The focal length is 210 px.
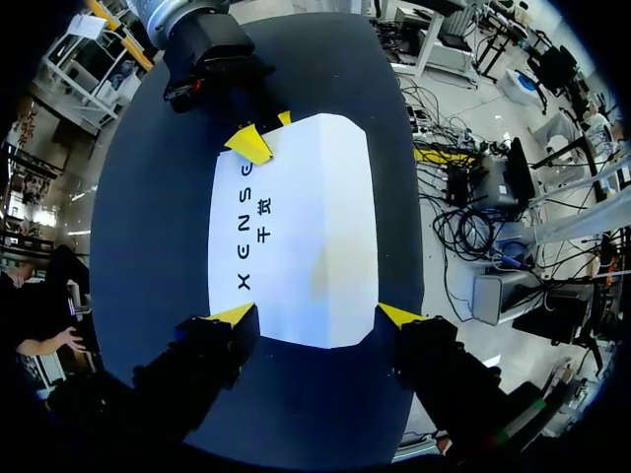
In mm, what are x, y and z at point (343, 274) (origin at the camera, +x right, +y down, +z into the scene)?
(19, 30, 144)

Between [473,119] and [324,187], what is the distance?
1658 millimetres

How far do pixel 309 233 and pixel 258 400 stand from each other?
24.9 cm

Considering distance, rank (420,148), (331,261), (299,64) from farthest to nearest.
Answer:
1. (420,148)
2. (299,64)
3. (331,261)

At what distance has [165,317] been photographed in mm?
232

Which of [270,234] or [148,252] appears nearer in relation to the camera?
[270,234]

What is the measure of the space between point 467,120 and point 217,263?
5.491 ft

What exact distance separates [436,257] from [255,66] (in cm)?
96.9

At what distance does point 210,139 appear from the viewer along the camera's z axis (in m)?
0.26

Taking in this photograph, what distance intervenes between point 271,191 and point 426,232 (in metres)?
0.89

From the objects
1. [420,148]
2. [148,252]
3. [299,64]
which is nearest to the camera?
[148,252]

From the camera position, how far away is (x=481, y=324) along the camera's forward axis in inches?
33.51

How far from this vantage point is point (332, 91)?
0.26 meters

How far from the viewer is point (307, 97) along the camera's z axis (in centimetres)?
26.1

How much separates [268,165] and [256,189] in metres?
0.03

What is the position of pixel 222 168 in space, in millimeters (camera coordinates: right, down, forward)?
(-107, -71, 211)

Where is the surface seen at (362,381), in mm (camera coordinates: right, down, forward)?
(56, 186, 203)

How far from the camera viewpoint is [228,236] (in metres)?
0.19

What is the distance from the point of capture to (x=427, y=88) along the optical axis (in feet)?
3.58

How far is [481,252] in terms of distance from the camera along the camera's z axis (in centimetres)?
78.8

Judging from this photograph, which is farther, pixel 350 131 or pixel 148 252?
pixel 148 252

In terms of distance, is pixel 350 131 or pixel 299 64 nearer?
pixel 350 131

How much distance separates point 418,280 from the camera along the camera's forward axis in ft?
0.72
